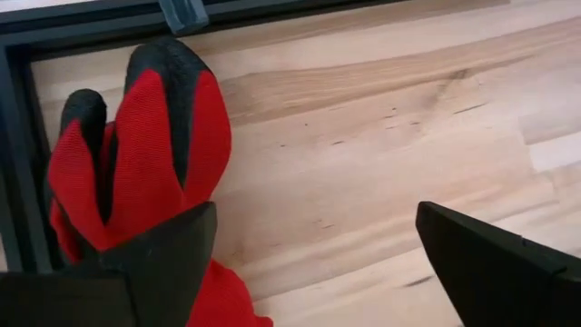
> how far left or right do the fingers have to go to be in line with the dark frame rail located at 18,183
Left: 15.8 cm
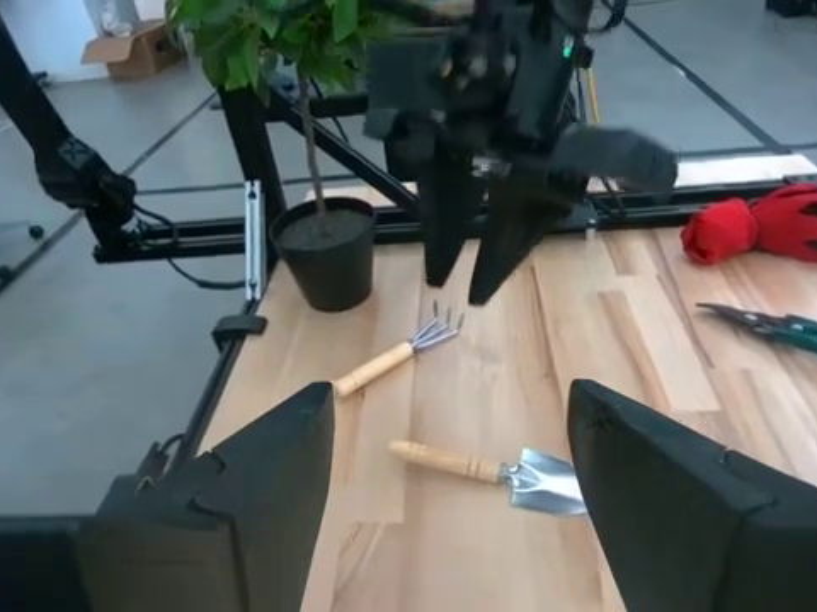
> how far left or right do the fingers have to go to be in line with the trowel located at 501,473
Right: 6.9 cm
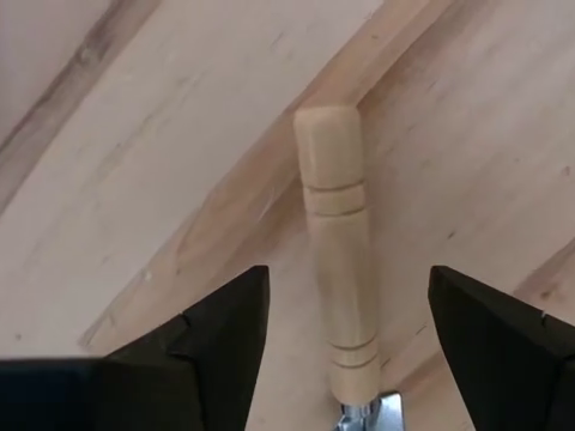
> how far left or right do the fingers have to go to be in line with the silver trowel located at 333,275
Left: 0.5 cm
